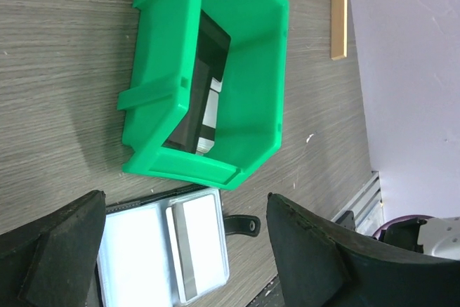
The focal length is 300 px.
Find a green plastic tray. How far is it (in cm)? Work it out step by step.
Position in the image: (251, 12)
Opposite edges: (130, 83), (283, 92)
Apparent size = √((283 - 130)² + (92 - 83)²) = 153 px
Physical size ≈ 13.5 cm
Distance from the camera = focal length × physical size / apparent size = 300 × 13.5 / 153 = 26.5 cm
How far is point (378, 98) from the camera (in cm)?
66.0
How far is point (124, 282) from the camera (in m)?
0.229
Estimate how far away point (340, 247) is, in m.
0.079
